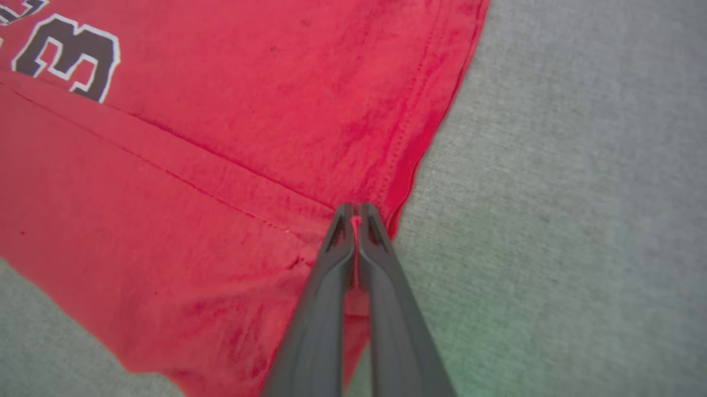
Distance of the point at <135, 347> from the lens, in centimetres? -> 9.6
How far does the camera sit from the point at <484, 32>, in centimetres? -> 12.1
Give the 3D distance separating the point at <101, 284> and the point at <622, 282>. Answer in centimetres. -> 19.5
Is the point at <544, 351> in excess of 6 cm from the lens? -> yes
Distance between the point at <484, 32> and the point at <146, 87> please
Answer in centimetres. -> 15.7
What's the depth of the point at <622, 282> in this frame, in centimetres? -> 9.1
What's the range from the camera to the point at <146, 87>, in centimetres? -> 12.1
